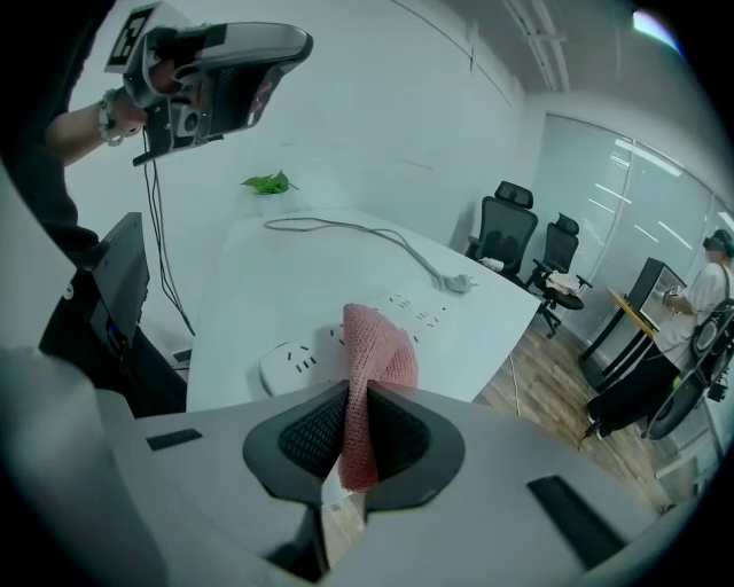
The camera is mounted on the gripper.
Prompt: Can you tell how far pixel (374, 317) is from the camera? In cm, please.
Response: 13.0

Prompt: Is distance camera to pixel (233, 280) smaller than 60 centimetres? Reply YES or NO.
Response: YES.

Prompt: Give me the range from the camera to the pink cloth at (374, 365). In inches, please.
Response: 4.2

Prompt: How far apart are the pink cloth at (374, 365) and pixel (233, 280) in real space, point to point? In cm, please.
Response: 28.7

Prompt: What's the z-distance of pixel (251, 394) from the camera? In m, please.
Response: 0.122

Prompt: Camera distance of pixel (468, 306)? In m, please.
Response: 0.252

